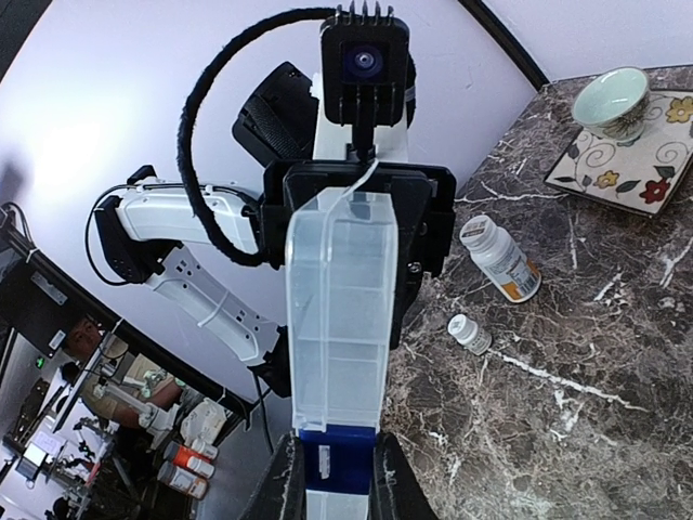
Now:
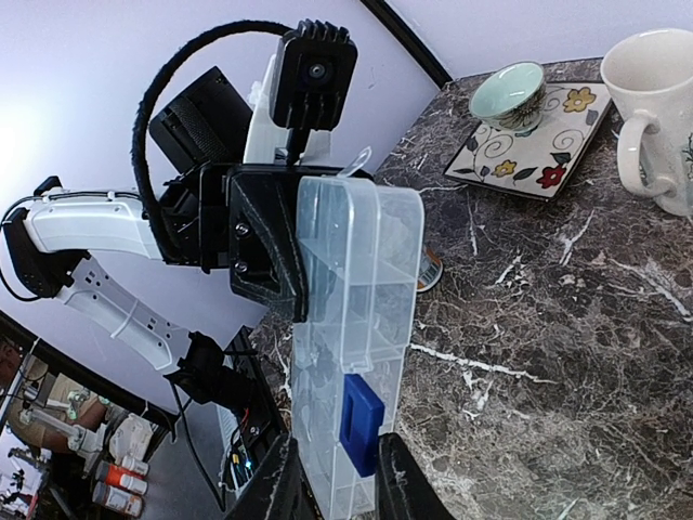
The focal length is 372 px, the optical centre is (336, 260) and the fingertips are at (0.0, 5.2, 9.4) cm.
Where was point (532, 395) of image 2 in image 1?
[621, 422]
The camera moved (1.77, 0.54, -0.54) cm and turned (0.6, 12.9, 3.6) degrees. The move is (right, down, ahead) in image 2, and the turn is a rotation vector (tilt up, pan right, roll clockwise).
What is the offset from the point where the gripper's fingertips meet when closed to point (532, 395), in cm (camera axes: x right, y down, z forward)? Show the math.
In image 1: (621, 422)
Lens distortion: too large to triangulate
Estimated depth ≈ 26.2 cm
Right of the camera ≈ 16.0 cm
Down from the camera ≈ 11.0 cm
From the fingertips = (right, down, depth) - fingertips = (16.0, 11.0, 26.2) - (0.0, 5.2, 9.4) = (16.0, 5.8, 16.8) cm
Is that point where the fingertips would close? no
